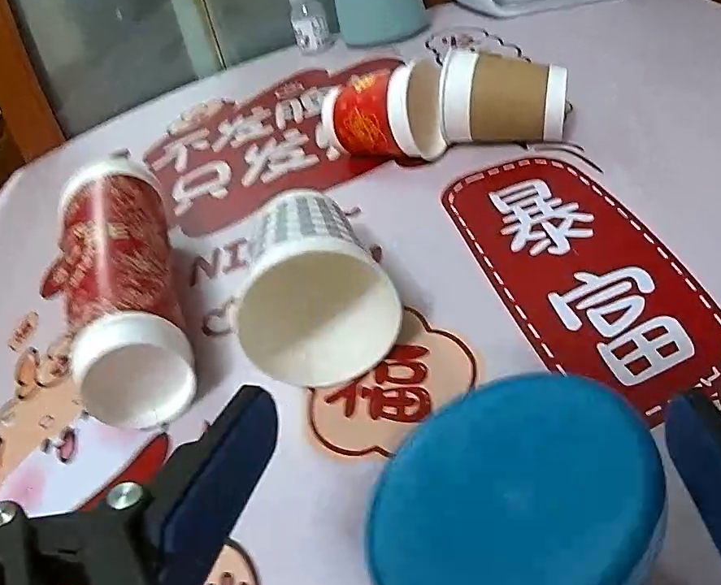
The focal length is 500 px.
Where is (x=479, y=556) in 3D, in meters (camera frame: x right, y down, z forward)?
(0.018, 0.046, 0.076)

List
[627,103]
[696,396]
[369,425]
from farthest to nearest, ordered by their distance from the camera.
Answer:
[627,103] → [369,425] → [696,396]

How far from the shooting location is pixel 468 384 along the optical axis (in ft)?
0.702

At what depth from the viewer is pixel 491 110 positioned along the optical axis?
0.307m

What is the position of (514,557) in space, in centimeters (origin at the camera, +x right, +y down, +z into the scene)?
(2.4, 4.6, 7.4)

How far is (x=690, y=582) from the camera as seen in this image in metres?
0.125

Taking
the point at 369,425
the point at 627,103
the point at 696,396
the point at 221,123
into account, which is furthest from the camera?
the point at 221,123

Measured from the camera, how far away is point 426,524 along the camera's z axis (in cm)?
8.3

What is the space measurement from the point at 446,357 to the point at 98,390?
0.558ft

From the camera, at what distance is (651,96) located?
1.130 ft

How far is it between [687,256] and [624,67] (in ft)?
0.876

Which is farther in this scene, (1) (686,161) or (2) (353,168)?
(2) (353,168)

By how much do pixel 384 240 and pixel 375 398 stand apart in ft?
0.361

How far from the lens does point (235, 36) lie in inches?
27.41

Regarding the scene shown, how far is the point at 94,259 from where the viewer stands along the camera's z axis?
0.242 metres

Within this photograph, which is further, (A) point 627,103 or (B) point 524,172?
(A) point 627,103

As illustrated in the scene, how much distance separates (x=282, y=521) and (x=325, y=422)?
0.164ft

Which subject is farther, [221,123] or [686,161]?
[221,123]

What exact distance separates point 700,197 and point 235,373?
28.9cm

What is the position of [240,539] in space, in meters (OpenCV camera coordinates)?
(-0.056, 0.105, 0.191)

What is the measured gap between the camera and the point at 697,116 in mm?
309

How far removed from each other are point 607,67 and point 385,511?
46.1 centimetres

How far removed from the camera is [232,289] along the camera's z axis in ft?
1.008
